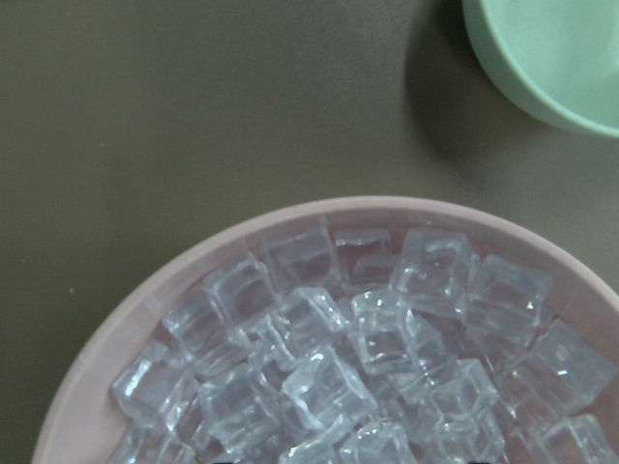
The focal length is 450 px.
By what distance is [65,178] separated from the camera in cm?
21.3

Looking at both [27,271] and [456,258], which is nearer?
[456,258]

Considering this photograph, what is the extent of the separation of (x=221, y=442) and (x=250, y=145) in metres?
0.131

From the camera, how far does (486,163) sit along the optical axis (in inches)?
8.82

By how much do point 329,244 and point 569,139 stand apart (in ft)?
0.495

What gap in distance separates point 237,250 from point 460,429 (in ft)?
0.348

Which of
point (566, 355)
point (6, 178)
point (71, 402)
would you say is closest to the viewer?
point (71, 402)

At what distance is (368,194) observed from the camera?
221 millimetres

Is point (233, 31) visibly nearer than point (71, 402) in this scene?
No

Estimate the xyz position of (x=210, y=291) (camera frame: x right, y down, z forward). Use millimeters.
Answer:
(-35, 21, 158)

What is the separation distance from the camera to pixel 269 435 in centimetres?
16.7

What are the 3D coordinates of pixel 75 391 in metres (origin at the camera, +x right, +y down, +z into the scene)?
(-0.068, 0.046, 0.129)

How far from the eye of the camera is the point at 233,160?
0.217m

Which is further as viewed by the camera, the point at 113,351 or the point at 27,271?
the point at 27,271

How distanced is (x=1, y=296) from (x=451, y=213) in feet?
0.689

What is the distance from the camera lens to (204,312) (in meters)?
0.159

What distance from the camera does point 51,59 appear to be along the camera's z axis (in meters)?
0.210

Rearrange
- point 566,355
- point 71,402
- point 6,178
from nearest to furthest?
point 71,402 < point 566,355 < point 6,178

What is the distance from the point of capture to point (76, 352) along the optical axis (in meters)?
0.219

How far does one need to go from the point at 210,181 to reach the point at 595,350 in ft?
0.562

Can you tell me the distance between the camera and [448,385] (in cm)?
16.6

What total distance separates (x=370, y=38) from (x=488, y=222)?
0.122 meters

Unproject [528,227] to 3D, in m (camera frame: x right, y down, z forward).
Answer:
(0.111, -0.002, 0.228)
